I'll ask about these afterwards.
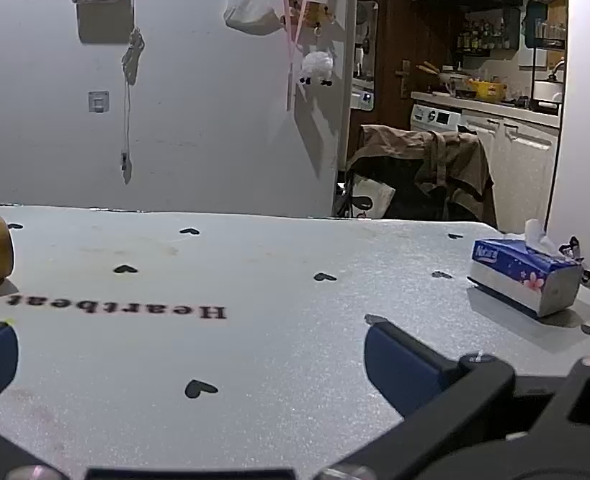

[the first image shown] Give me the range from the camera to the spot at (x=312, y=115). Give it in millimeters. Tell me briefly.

Approximately 1462 mm.

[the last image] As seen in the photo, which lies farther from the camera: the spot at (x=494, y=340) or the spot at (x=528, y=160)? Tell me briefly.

The spot at (x=528, y=160), by depth.

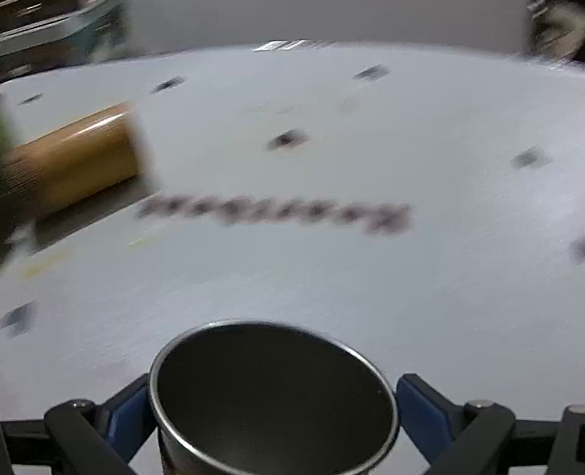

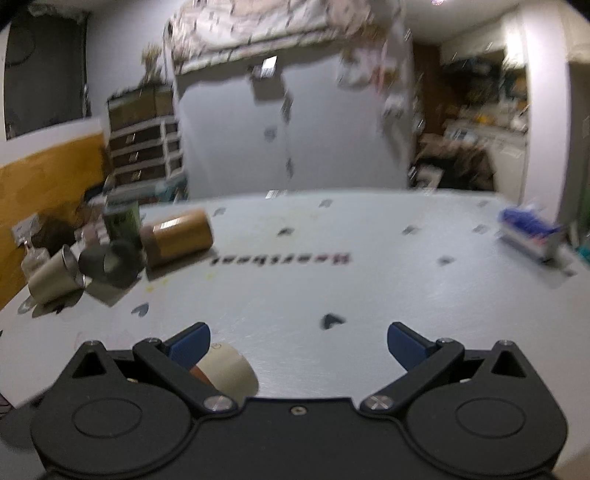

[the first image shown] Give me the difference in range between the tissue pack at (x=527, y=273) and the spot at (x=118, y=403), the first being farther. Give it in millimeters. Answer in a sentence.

It's 209 mm deeper.

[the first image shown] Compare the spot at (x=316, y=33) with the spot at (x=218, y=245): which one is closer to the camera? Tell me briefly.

Closer: the spot at (x=218, y=245)

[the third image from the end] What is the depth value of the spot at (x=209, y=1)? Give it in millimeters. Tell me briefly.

Approximately 1317 mm.

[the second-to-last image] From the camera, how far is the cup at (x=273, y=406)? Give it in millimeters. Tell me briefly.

Somewhere near 146 mm.

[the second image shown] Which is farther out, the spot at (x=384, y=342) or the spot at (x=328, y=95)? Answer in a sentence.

The spot at (x=328, y=95) is more distant.

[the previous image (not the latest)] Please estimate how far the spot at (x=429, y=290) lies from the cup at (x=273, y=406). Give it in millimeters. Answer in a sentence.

That's roughly 187 mm.

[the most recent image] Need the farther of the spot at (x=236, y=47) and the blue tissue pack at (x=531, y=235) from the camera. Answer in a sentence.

The spot at (x=236, y=47) sits farther back.

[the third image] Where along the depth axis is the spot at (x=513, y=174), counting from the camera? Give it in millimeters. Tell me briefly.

1595 mm.

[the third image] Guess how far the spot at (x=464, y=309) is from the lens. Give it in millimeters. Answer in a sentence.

Its depth is about 290 mm.

